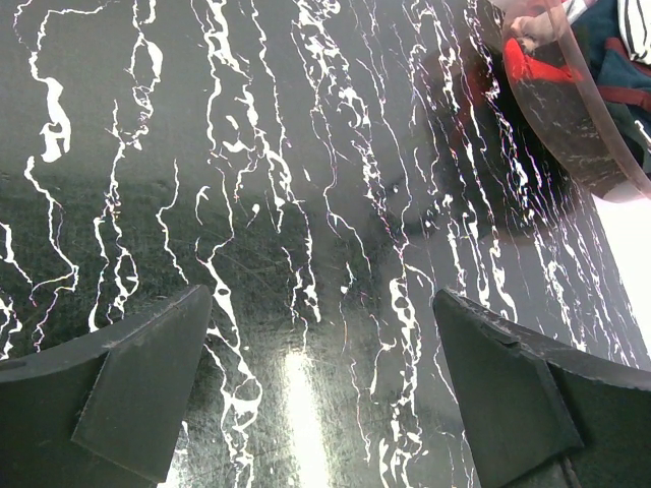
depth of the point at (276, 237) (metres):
0.282
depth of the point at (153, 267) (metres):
0.225
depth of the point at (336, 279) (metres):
0.303
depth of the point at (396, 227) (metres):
0.364
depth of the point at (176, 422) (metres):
0.117
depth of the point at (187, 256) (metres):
0.240
